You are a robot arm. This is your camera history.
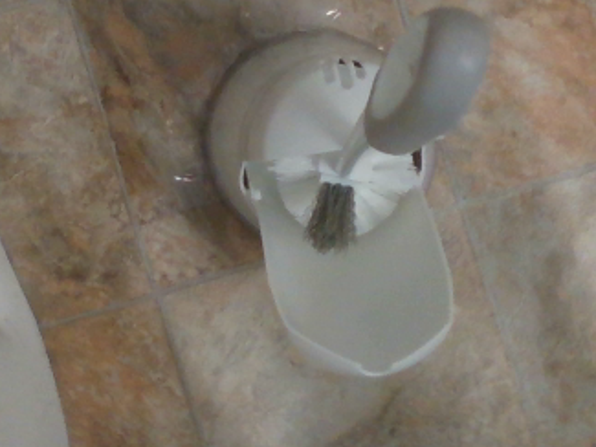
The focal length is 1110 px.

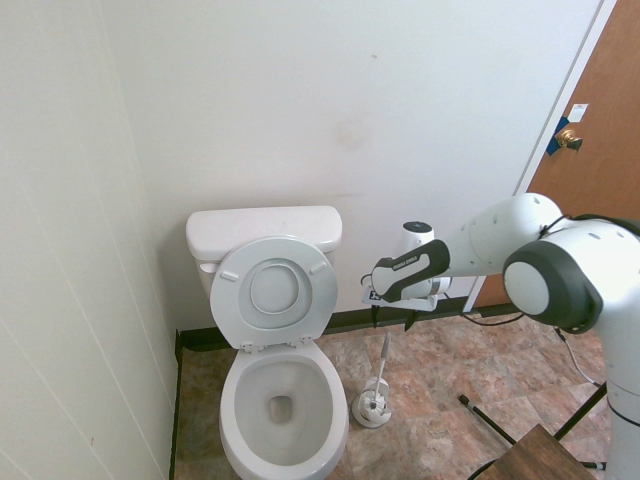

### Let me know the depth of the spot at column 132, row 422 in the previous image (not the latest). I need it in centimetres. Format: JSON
{"value_cm": 69.2}

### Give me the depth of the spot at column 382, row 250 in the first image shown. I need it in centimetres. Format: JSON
{"value_cm": 59.4}

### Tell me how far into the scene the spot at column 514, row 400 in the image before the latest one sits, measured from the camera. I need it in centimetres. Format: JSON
{"value_cm": 70.7}

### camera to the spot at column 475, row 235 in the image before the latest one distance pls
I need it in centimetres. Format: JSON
{"value_cm": 69.8}

